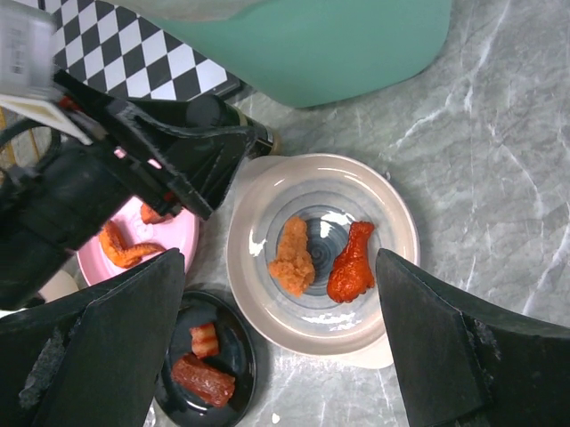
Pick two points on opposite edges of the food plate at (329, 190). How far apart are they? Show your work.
True size ~ 18.3 cm
Edges: (299, 352), (341, 157)
Size in pixels = sqrt((341 - 299)**2 + (352 - 157)**2) = 199 px
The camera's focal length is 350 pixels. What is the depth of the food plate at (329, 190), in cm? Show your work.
Depth = focal length * true size / size in pixels = 350 * 18.3 / 199 = 32.2 cm
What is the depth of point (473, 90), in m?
0.296
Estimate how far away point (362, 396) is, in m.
0.316
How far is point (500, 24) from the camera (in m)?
0.291
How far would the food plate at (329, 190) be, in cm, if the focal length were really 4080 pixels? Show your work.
Depth = focal length * true size / size in pixels = 4080 * 18.3 / 199 = 375.2 cm
